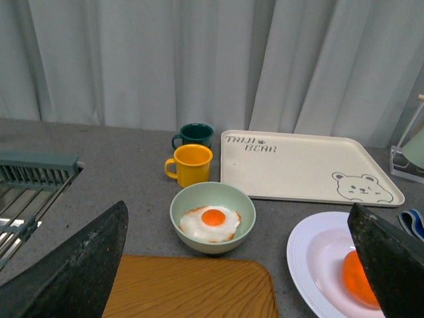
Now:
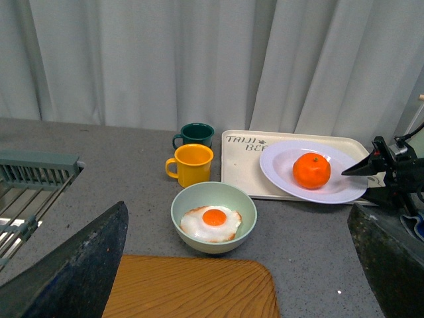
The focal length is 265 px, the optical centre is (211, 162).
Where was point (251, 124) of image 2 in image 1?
[250, 124]
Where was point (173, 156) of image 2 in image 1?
[172, 156]
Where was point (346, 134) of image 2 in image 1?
[345, 134]
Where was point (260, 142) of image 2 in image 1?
[259, 142]
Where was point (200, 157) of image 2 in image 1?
[199, 157]
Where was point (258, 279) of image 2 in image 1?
[256, 279]
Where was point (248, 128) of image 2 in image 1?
[247, 128]
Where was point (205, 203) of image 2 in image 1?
[204, 203]
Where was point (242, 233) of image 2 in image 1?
[241, 233]
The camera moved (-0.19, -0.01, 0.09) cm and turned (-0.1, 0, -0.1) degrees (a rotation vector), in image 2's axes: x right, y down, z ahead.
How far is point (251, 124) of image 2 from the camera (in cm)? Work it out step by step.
In image 1: (250, 124)
Lens distortion: small
Corrected for the turn = (250, 124) rotated by (0.1, 0, 0.1) degrees = (250, 124)
Parallax in x = 250 − 251 = -1 px, too small to triangulate
Estimated depth ≈ 71.8 cm
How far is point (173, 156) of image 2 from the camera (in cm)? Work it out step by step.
In image 1: (172, 156)
Lens distortion: small
Corrected for the turn = (172, 156) rotated by (0.1, 0, 0.1) degrees = (172, 155)
Parallax in x = 172 − 173 = -1 px, too small to triangulate
Estimated depth ≈ 63.8 cm
